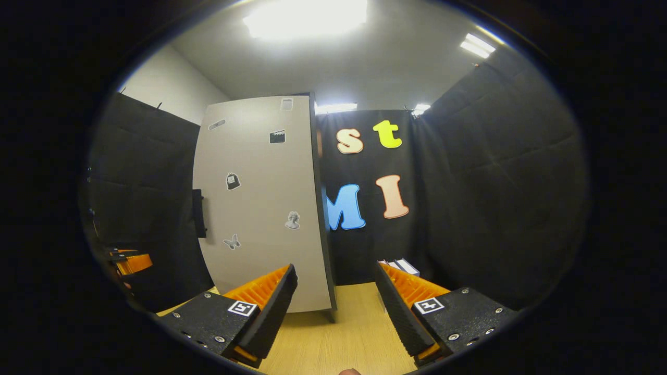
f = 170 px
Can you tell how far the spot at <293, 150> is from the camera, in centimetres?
roughly 41.3 cm

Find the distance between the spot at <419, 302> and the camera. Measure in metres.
roughly 0.066 m

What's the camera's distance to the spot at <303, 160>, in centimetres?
roughly 41.9 cm

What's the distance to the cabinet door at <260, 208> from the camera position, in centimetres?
roughly 37.7 cm

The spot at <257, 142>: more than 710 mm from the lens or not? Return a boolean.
false

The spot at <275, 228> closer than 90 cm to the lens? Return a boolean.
true

